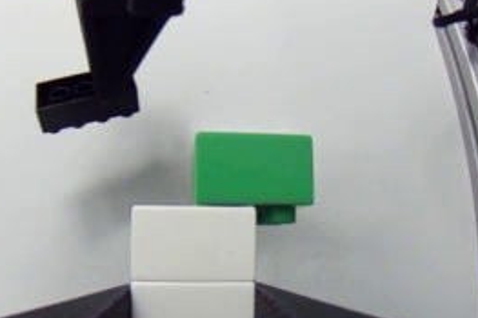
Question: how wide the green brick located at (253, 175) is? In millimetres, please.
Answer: 20 millimetres.

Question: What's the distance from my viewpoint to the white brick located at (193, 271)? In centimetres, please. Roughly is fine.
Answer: 10 centimetres.

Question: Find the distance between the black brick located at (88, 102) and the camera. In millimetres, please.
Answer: 235 millimetres.

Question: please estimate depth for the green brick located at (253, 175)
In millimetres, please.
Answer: 109 millimetres.

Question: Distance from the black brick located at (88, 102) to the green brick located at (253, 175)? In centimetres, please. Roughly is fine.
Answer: 15 centimetres.

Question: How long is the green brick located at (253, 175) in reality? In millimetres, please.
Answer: 32 millimetres.

